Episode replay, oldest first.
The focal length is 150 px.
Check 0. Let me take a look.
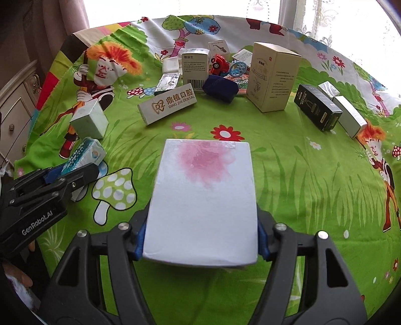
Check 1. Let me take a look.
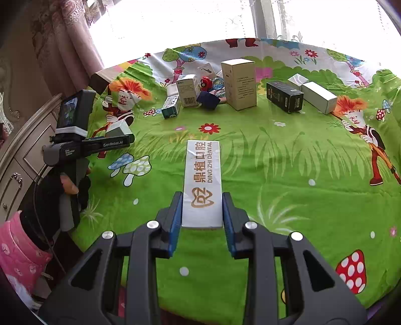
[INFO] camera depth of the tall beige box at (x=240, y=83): 0.261 meters
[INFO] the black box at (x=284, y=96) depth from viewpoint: 0.249 meters
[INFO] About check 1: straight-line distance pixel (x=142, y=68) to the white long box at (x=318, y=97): 0.513 meters
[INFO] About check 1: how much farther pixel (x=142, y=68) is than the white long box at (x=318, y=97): 0.189 meters
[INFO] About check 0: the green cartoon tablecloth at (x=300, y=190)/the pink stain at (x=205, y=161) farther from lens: The green cartoon tablecloth
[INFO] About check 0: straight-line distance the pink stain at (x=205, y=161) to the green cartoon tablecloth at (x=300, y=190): 0.109 meters
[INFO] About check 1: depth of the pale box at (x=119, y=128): 0.271 meters
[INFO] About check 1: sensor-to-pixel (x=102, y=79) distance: 0.322 meters
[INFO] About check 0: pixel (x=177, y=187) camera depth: 0.093 meters
